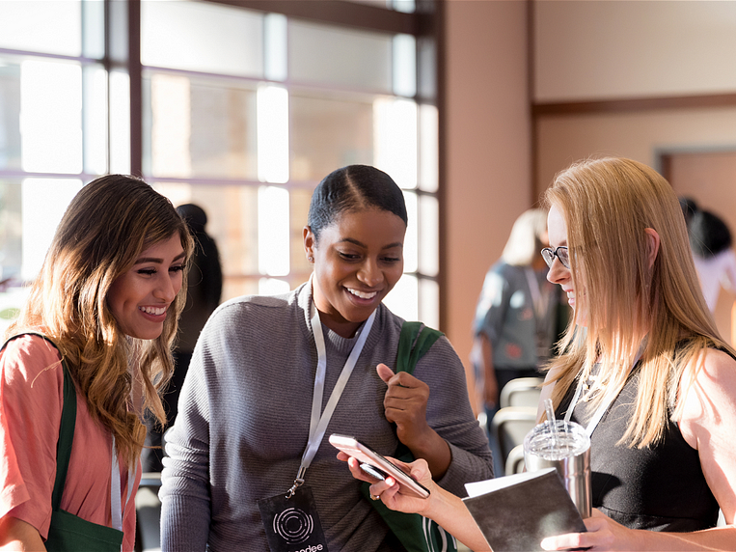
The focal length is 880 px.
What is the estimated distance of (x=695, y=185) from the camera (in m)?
7.74

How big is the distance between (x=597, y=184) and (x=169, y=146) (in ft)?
15.8

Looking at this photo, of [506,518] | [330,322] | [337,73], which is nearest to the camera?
[506,518]

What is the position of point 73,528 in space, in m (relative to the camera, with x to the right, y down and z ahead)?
(-0.46, 0.40, 1.39)

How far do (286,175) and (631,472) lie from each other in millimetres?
5398

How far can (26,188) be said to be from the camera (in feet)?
17.2

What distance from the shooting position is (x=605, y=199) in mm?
1399

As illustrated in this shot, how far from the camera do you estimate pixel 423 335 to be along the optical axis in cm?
173

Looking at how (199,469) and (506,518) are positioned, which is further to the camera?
(199,469)

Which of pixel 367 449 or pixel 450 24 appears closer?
pixel 367 449

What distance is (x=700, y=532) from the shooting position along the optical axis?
51.3 inches

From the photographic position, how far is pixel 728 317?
25.1 feet

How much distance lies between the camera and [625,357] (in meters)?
1.44

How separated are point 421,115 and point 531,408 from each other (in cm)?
401

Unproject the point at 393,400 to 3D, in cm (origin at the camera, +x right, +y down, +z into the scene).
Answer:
(5, 23, 161)

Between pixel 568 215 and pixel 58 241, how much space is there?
0.86 metres

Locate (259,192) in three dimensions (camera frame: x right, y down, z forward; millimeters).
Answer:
(-789, -610, 6427)

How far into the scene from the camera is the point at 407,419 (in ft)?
5.23

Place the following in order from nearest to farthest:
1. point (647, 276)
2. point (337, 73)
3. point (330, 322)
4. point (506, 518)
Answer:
point (506, 518) → point (647, 276) → point (330, 322) → point (337, 73)

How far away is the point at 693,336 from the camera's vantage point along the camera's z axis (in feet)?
4.56

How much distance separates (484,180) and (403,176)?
83 centimetres

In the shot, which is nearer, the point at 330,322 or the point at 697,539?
the point at 697,539

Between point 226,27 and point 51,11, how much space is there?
1.26 metres
